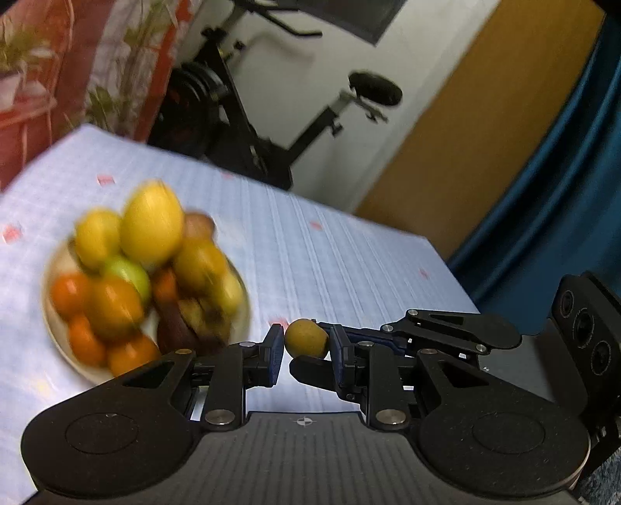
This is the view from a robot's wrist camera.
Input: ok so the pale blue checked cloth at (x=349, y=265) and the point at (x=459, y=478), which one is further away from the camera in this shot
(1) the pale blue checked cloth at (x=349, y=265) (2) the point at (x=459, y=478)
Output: 1
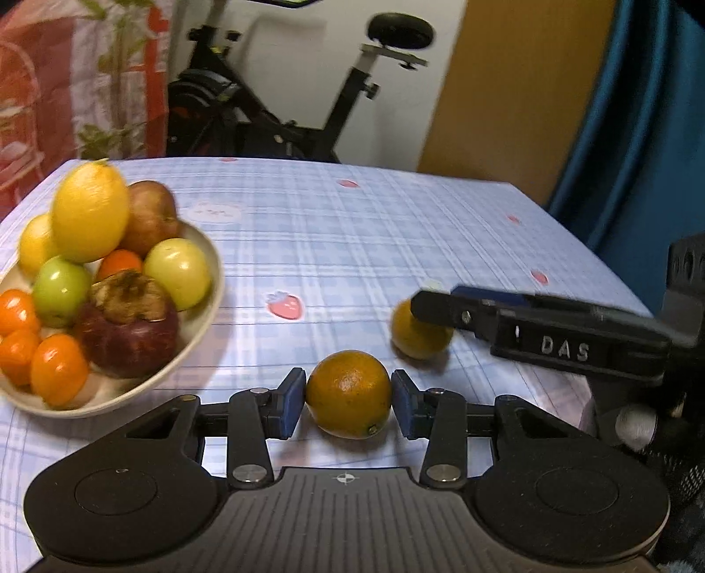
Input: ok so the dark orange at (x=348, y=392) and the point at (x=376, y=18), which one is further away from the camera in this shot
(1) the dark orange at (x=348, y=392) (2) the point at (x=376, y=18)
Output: 2
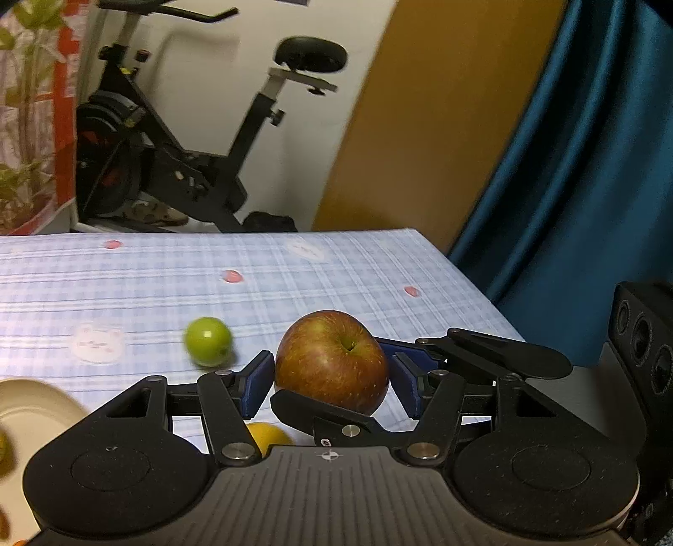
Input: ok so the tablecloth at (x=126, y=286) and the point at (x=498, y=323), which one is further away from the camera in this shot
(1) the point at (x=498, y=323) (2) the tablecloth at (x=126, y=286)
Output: 1
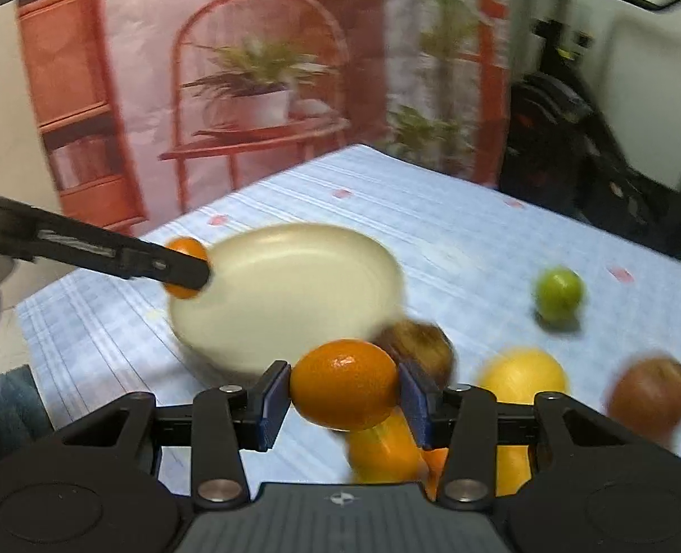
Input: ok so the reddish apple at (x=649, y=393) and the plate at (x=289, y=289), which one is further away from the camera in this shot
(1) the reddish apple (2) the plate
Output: 2
